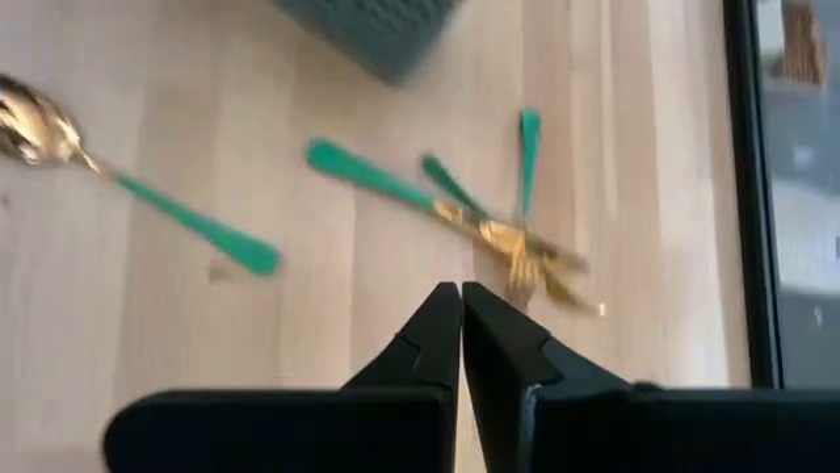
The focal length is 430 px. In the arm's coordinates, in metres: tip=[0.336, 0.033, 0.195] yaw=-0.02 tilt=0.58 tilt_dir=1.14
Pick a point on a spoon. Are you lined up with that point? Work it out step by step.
Spoon: at (79, 157)
Spot straight below the gripper: (361, 305)
Offset right in the image: about -0.179 m
Offset up in the image: about 0.089 m
Image right, in the arm's axes = (cos(yaw), sin(yaw)) = (cos(-0.02), sin(-0.02)) = (1.000, -0.020)
Image up, in the arm's axes = (-sin(yaw), cos(yaw)) = (0.020, 1.000)
Move = offset right * image right + offset up * image up = -0.179 * (1.000, -0.020) + 0.089 * (0.020, 1.000) = (-0.177, 0.093) m
Goal = tip + move = (0.336, 0.033) + (-0.177, 0.093) = (0.159, 0.126) m
Length of the move = sqrt((-0.177)^2 + 0.093^2) = 0.200 m
Lined up (within 0.02 m)? 0.200 >= 0.02, so no
